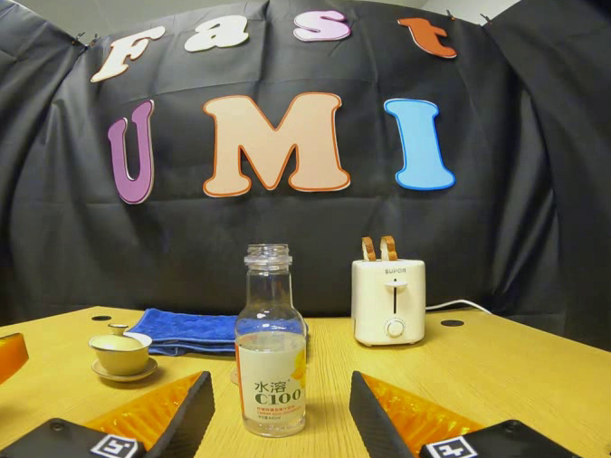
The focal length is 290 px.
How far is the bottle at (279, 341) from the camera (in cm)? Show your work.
Actual size: about 6.0 cm
Edge pixels: (234, 341), (307, 341)
Apparent size = 307 - 234 = 73 px
Depth = focal length * actual size / apparent size = 290 * 6.0 / 73 = 23.8 cm
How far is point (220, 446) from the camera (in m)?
0.197
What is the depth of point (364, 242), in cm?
55.4
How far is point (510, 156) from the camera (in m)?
0.591
